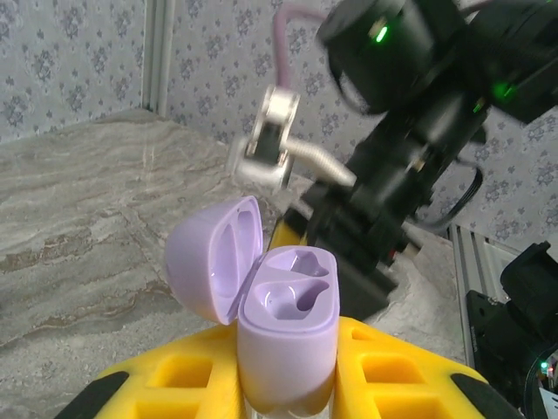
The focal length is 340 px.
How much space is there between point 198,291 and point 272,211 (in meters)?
0.498

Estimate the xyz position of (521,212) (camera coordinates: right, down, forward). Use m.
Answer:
(0.459, 0.005, 0.651)

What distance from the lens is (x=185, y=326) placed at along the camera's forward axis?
13.68 inches

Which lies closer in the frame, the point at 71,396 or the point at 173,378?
the point at 173,378

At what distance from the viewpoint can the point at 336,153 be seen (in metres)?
0.729

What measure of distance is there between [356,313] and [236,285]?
0.136 metres

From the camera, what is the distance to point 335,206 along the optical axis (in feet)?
0.642

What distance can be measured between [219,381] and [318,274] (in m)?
0.037

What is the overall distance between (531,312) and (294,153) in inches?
13.12

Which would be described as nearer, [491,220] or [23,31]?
[23,31]

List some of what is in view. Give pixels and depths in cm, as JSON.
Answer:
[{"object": "purple case", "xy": [288, 332], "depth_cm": 6.0}]

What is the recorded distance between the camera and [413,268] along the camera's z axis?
53.8cm

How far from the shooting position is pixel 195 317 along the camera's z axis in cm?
36.0

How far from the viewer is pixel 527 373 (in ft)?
1.327

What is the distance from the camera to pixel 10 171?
0.468 meters

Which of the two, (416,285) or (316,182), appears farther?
(416,285)

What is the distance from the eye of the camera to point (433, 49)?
19.9cm

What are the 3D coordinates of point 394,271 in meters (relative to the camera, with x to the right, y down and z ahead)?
(0.169, 0.094, 0.518)
